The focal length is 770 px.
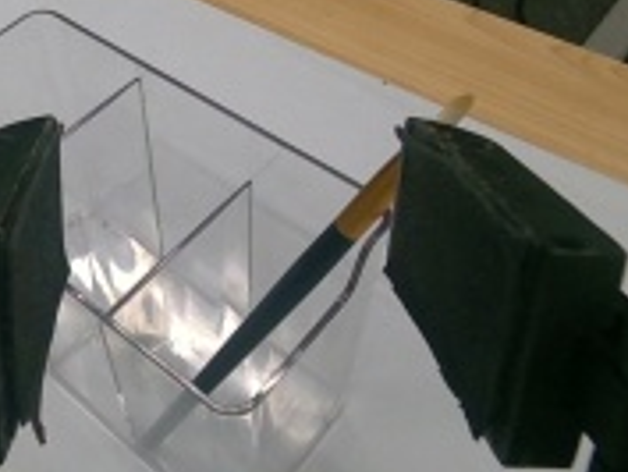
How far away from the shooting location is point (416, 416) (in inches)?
10.54

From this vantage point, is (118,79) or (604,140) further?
(604,140)

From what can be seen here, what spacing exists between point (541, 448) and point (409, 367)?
195mm

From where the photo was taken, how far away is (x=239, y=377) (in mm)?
246

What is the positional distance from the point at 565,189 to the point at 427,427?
4.73 inches

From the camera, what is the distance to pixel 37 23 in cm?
22.4

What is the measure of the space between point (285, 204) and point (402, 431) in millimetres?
95

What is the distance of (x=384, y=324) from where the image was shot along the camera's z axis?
0.941ft

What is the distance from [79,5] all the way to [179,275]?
23.9cm

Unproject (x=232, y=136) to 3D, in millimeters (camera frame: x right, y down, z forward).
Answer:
(-22, -27, 207)

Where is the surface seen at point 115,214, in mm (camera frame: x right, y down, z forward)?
(-66, -7, 251)

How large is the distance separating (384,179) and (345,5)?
0.901 feet

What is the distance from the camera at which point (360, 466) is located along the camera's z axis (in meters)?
0.256

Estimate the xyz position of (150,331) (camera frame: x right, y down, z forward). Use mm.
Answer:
(-45, 26, 209)

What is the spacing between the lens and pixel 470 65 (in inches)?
15.91

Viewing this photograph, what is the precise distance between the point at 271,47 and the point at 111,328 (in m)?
0.226

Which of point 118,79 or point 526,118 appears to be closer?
point 118,79

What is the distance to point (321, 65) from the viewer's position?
1.207ft

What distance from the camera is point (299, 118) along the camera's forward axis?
34.8cm

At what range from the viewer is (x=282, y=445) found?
0.211 m
